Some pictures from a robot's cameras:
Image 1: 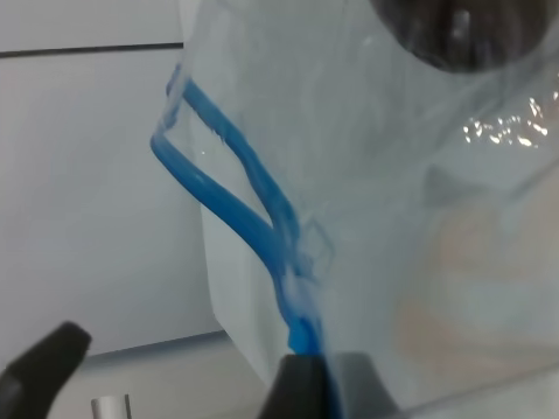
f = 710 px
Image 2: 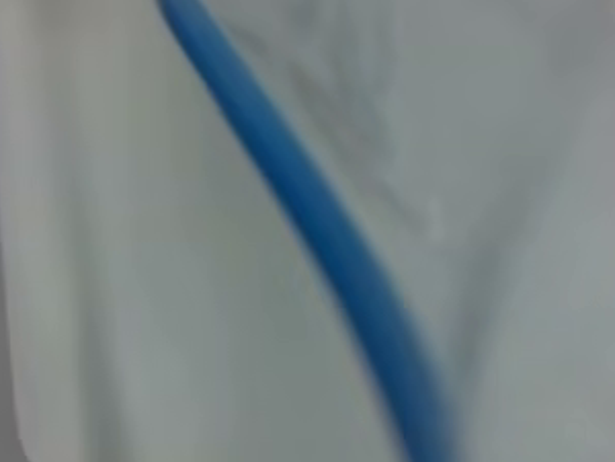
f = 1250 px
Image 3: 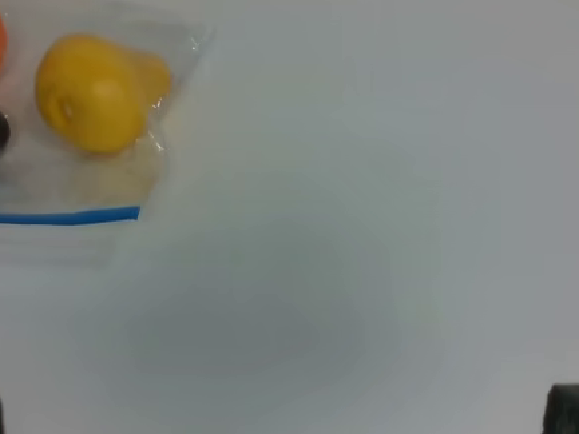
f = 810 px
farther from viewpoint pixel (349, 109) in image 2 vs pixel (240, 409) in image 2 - Pixel (240, 409) in image 2.
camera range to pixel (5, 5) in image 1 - 0.720 m.
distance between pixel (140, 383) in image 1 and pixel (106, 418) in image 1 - 0.096 m.
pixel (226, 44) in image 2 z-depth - 0.435 m.
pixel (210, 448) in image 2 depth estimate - 0.506 m.
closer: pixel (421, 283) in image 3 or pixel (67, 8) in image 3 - Pixel (421, 283) in image 3.
